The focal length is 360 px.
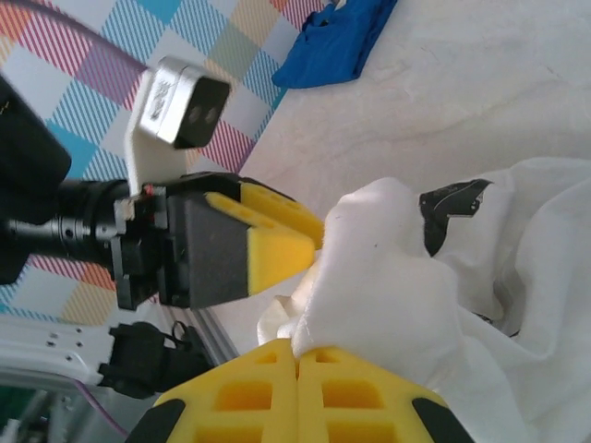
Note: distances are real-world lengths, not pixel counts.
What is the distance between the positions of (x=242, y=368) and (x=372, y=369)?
0.026 meters

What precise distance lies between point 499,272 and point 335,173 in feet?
0.993

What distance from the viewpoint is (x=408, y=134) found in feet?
1.442

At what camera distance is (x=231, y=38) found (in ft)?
2.426

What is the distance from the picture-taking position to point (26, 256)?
0.797ft

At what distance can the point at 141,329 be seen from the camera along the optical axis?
49.2 centimetres

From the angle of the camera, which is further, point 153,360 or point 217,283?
point 153,360

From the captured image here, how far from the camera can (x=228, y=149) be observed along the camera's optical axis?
80.0 cm

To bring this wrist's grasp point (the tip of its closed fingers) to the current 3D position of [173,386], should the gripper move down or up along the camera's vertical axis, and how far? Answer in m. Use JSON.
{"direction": "down", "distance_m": 0.189}

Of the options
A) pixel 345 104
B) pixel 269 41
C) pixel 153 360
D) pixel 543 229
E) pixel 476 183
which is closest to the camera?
pixel 543 229

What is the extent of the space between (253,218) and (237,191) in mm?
54

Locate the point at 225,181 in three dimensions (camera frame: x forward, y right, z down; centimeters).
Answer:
(23.3, -4.2, -2.7)

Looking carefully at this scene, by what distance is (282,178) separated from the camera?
2.038 feet

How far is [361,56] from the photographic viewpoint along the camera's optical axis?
57.2 cm

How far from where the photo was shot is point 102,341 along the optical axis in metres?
0.455

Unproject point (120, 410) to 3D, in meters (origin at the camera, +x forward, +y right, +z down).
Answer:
(0.647, -0.307, 0.338)

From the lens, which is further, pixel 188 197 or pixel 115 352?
pixel 115 352

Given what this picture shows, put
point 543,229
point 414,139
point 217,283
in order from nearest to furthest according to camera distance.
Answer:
point 217,283 < point 543,229 < point 414,139

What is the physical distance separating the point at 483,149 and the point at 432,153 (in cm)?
5.6

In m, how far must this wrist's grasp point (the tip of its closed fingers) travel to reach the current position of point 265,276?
0.081

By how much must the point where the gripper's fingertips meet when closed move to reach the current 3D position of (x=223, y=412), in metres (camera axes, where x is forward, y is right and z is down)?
(-0.033, -0.013, -0.004)

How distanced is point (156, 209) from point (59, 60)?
59.7cm

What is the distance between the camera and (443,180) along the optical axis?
37.4 cm

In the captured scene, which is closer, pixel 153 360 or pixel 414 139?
pixel 414 139

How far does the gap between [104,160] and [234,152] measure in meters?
0.261

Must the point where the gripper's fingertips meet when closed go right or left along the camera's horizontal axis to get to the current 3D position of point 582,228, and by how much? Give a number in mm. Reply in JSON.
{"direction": "right", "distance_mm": 168}

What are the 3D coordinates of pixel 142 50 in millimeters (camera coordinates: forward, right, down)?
(668, -276, -320)
